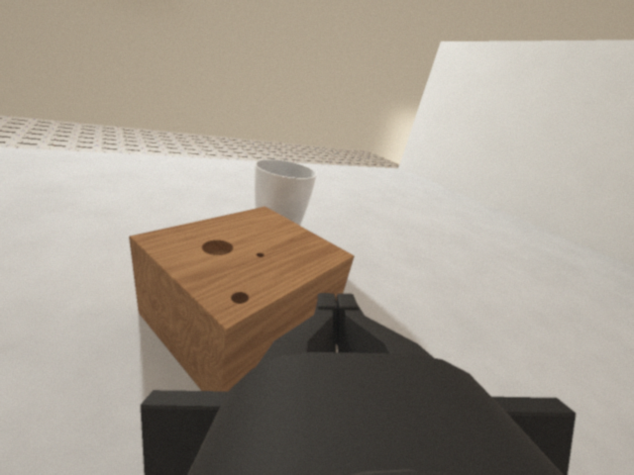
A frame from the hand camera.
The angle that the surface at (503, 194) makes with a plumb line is 0°.
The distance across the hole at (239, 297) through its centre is 10 mm.
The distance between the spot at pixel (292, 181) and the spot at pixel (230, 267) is 146 mm.
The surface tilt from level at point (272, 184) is 87°.
